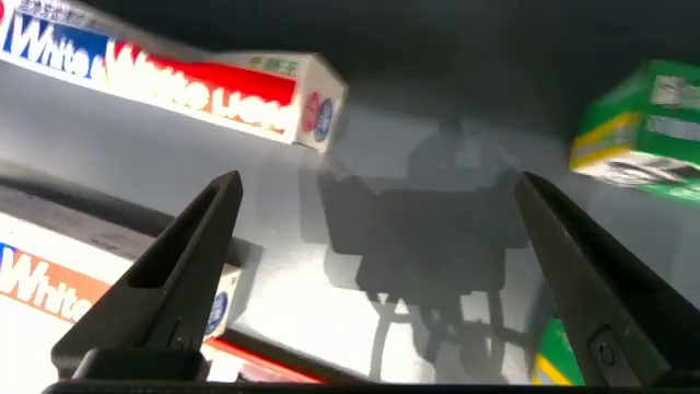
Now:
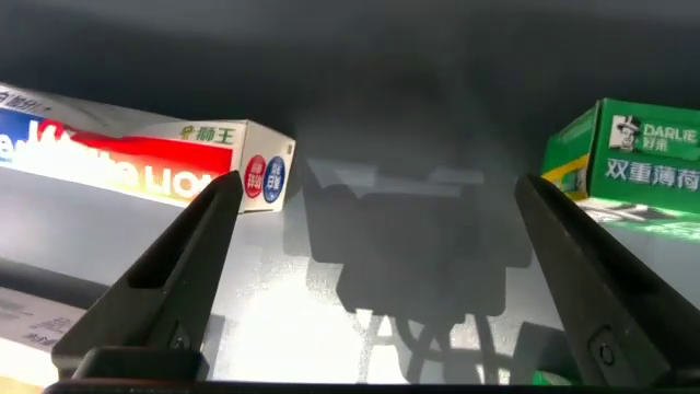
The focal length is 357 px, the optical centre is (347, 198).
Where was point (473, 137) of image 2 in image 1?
[514, 99]
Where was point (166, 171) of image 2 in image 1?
[234, 95]
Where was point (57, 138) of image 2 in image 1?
[133, 58]
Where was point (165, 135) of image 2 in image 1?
[235, 63]
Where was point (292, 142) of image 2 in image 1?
[343, 87]
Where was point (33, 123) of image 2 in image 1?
[110, 43]
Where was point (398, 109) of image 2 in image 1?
[444, 67]
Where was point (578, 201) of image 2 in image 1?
[615, 155]
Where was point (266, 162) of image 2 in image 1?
[319, 101]
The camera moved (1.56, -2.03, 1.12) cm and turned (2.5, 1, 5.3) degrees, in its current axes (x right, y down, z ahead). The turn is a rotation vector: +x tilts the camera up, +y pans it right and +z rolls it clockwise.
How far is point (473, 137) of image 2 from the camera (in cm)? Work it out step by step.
In image 1: (514, 99)
Lens distortion: small
Without the rotation = (514, 99) rotated by (-2.5, -1, -5.3) degrees = (496, 102)
Disparity in y = 102 − 137 = -35 px
Pixels from centre = 102 − 198 = -96 px
Depth = (focal length × move down − pixels from centre × move ahead) / disparity = (357 × (-2.03) − (-96) × 1.12) / (-35) = (-724.71 − (-107.52)) / (-35) = -617.19 / (-35) = 17.6 cm
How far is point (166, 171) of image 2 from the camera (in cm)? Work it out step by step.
In image 1: (234, 95)
Lens distortion: small
Without the rotation = (234, 95) rotated by (-2.5, -1, -5.3) degrees = (220, 122)
Disparity in x = 220 − 166 = 54 px
Pixels from centre = 220 − 347 = -127 px
Depth = (focal length × move right − pixels from centre × move ahead) / disparity = (357 × 1.56 − (-127) × 1.12) / 54 = (556.92 − (-142.24)) / 54 = 699.16 / 54 = 12.9 cm
